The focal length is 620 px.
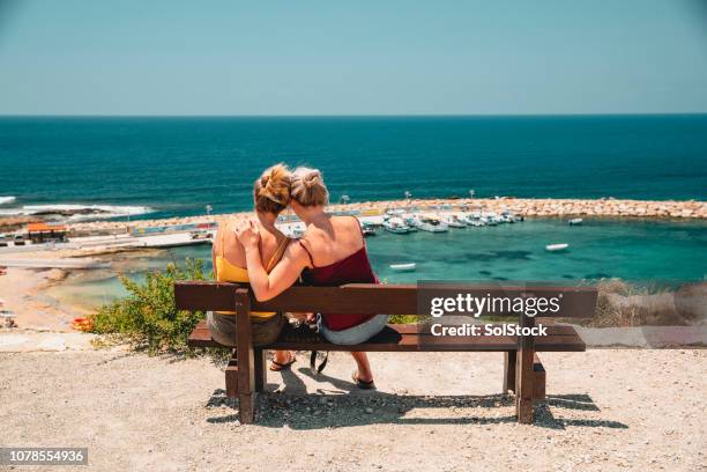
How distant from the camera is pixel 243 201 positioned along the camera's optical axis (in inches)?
2462

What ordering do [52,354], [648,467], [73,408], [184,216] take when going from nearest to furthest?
[648,467] → [73,408] → [52,354] → [184,216]

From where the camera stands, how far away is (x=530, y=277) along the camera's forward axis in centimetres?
3219

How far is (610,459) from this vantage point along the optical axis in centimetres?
387

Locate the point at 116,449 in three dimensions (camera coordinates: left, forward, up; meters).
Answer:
(1.55, 4.06, -1.39)

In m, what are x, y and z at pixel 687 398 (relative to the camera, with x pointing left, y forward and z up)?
(-2.62, 4.87, -1.27)

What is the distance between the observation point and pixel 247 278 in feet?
14.2

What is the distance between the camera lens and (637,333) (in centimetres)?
654

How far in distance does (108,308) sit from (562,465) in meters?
5.50

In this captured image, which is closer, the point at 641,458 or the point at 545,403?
the point at 641,458

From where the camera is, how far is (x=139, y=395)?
16.2 feet

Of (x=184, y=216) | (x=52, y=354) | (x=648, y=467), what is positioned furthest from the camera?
(x=184, y=216)

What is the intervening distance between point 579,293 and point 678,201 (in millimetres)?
59409

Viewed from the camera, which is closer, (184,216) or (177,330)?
(177,330)

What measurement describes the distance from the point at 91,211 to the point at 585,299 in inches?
2221

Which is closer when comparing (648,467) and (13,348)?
(648,467)

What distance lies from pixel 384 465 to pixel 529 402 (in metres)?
1.20

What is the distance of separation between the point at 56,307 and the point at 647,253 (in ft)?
106

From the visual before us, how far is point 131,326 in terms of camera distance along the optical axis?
20.9 feet

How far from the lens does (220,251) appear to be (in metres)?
4.36

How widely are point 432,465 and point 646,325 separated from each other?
468 centimetres

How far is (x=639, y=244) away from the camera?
40.2m

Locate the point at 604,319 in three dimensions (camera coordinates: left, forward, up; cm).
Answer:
(-315, 779, -105)
